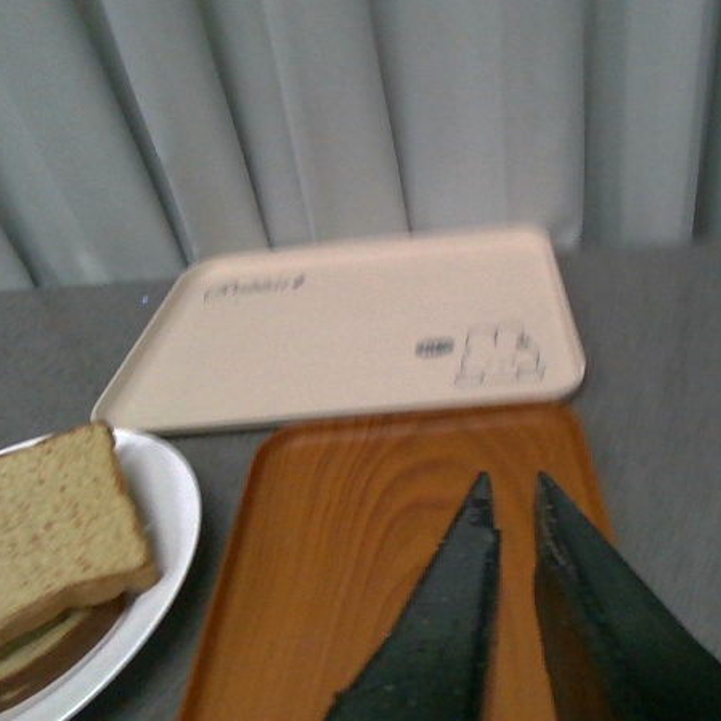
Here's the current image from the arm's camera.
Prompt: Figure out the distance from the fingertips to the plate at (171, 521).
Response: 32.6cm from the fingertips.

